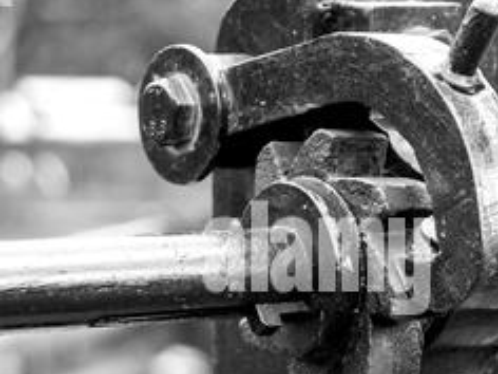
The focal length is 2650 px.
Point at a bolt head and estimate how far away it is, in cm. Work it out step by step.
Location: (169, 110)
Endpoints: (169, 146), (174, 75)
Apparent size = sqrt((174 - 169)^2 + (146 - 75)^2) = 71 px
Actual size: about 3.1 cm
Depth = focal length * actual size / apparent size = 2650 * 3.1 / 71 = 115.7 cm
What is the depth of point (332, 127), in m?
1.117
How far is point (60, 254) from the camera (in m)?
1.008
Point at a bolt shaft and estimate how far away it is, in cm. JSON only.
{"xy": [475, 34], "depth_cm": 105.3}
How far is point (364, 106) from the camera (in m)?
1.104
